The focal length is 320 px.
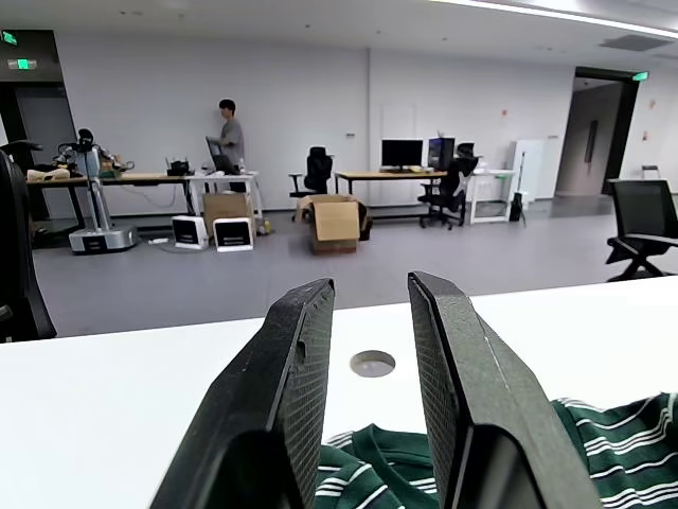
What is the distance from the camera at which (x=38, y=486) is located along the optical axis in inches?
9.81

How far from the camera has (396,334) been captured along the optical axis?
44.8 centimetres

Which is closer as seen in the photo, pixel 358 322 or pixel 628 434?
pixel 628 434

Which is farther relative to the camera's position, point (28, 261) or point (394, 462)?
point (28, 261)

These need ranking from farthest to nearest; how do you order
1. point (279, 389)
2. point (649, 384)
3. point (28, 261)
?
point (28, 261) → point (649, 384) → point (279, 389)

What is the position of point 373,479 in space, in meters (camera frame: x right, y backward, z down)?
(0.015, -0.227, 0.147)

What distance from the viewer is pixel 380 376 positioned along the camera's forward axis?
0.367 meters

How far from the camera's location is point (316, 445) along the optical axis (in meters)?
0.073

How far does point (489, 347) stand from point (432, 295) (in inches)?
0.67

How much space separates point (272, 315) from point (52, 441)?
36.6 cm

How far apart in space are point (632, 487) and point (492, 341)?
284mm

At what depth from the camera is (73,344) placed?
0.433m

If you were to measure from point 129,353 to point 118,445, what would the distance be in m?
0.152

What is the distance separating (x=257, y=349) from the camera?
0.064 m

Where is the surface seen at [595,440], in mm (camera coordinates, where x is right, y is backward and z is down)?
(201, -263, 139)

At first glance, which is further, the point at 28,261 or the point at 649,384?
the point at 28,261

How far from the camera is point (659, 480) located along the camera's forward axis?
0.755 ft

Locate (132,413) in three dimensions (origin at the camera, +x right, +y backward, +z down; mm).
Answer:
(-221, -324, 142)

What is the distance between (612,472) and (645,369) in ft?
0.684

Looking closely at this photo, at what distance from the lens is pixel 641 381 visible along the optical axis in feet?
1.166

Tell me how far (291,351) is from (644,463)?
0.328 metres

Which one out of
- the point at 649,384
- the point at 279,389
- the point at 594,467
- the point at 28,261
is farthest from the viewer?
the point at 28,261

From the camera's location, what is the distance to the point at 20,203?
72.3 centimetres
